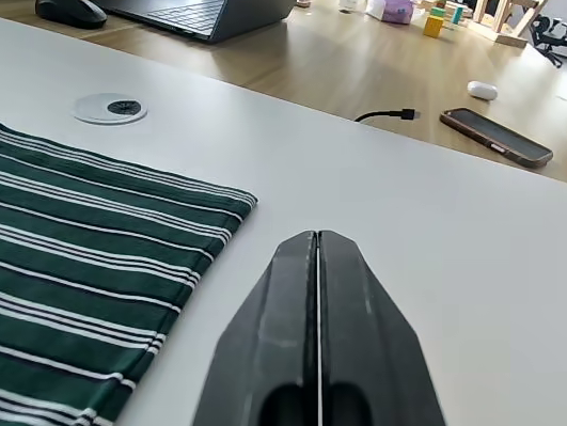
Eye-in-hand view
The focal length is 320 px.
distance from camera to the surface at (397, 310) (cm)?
6.2
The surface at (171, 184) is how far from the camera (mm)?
256
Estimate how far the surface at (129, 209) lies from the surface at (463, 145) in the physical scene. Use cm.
40.0
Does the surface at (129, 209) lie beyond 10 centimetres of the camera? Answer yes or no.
Yes
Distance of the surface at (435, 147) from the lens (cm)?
37.2
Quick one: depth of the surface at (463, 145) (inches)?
16.5
